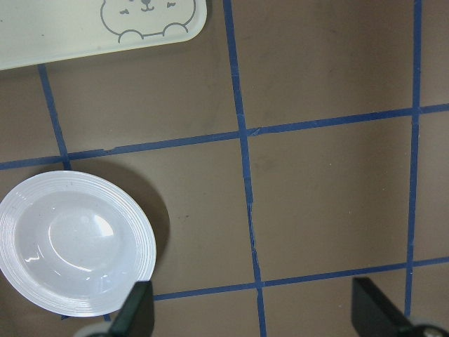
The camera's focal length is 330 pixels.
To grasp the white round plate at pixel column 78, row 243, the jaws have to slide left.
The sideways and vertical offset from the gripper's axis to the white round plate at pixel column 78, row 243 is 0.226 meters to the left and 0.086 meters down.
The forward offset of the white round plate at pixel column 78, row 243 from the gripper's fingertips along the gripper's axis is 0.305 meters.
